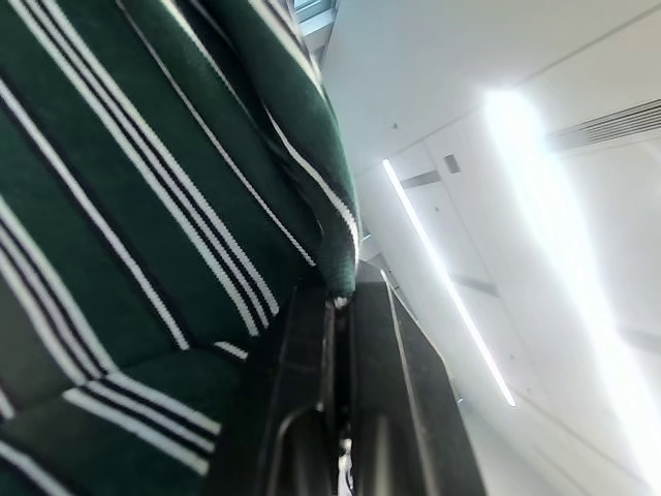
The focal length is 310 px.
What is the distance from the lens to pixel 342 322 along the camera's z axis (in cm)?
7.3

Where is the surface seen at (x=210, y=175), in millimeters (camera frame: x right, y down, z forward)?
(-39, -27, 98)

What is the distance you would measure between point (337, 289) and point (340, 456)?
0.112 ft

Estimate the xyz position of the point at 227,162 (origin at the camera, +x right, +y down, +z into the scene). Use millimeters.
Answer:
(-33, -32, 99)

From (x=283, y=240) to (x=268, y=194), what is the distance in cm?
1.5

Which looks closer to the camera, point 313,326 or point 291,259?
point 313,326

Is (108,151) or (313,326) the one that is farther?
(108,151)

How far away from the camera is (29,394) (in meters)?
0.098

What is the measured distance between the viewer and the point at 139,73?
101mm

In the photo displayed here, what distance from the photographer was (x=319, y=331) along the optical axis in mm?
67

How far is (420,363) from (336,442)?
0.88 inches

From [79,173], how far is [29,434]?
8.3cm

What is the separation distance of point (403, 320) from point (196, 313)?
6.2 centimetres

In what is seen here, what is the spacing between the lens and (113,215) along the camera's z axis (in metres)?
0.094

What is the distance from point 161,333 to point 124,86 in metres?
0.078

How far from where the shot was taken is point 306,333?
6.6 centimetres

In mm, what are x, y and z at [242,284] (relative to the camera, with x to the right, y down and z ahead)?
(-28, 7, 96)

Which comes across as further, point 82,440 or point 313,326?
point 82,440

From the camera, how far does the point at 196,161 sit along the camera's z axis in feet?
0.322

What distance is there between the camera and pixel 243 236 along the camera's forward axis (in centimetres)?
9.8

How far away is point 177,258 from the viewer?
95mm
